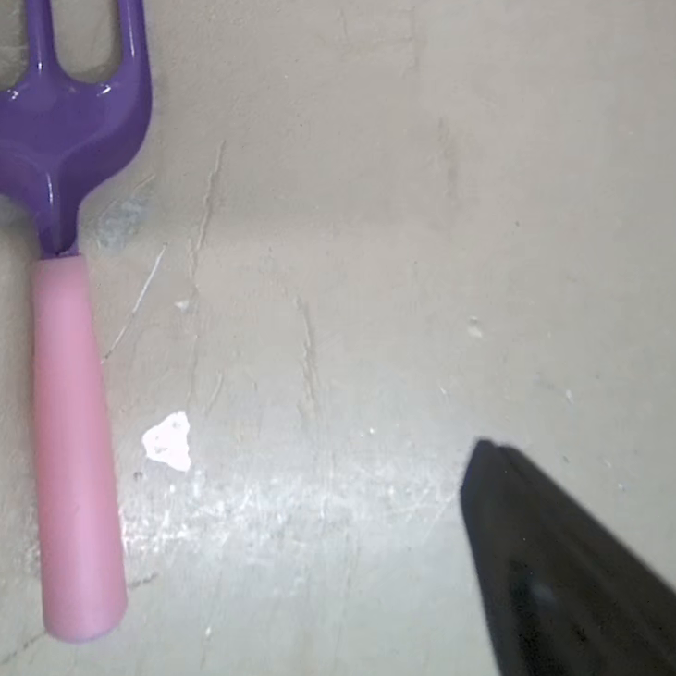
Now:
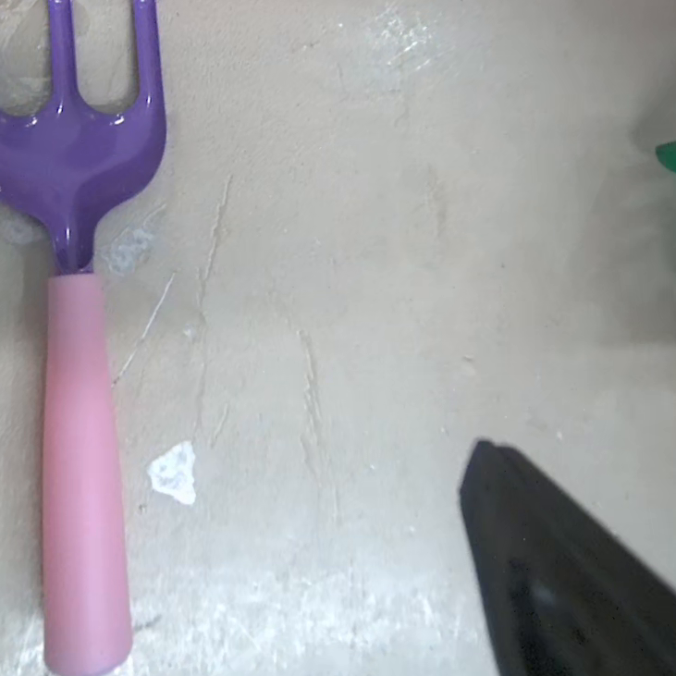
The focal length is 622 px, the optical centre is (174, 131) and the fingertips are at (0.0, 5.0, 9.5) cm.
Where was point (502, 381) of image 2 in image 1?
[510, 342]
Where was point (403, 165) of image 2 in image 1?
[412, 121]
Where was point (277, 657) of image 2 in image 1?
[272, 607]
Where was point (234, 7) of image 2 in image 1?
out of view
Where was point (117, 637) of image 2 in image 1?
[111, 605]
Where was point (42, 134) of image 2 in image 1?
[20, 110]
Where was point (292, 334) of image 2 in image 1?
[289, 302]
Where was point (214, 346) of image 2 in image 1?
[207, 317]
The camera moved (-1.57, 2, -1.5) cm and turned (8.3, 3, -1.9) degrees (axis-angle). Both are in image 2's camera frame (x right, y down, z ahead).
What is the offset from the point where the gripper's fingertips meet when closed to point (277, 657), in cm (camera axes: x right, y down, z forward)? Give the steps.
In image 1: (272, 607)
Lens distortion: small
Without the rotation = (272, 607) rotated by (-8.3, -3, 1.9) degrees = (230, 768)
Disparity in y = 768 - 657 = 111 px
Pixels from centre = 768 - 131 = 637 px
Depth = (focal length × move down - pixels from centre × move ahead) / disparity = (622 × 2 - 637 × (-1.5)) / 111 = (1244 - (-955.5)) / 111 = 2199.5 / 111 = 19.8 cm
Right of the camera ≈ 3.3 cm
Down from the camera ≈ 15.7 cm
From the fingertips = (right, down, depth) - fingertips = (3.3, 15.7, 19.8) - (0.0, 5.0, 9.5) = (3.3, 10.7, 10.3) cm
Between the fingers? no
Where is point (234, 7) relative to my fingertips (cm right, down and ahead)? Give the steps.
In image 1: out of view, so can't triangulate
Estimated depth ≈ 24.8 cm
Right of the camera ≈ 2.4 cm
Down from the camera ≈ -4.6 cm
From the fingertips = (right, down, depth) - fingertips = (2.4, -4.6, 24.8) - (0.0, 5.0, 9.5) = (2.4, -9.6, 15.3) cm
Between the fingers? no
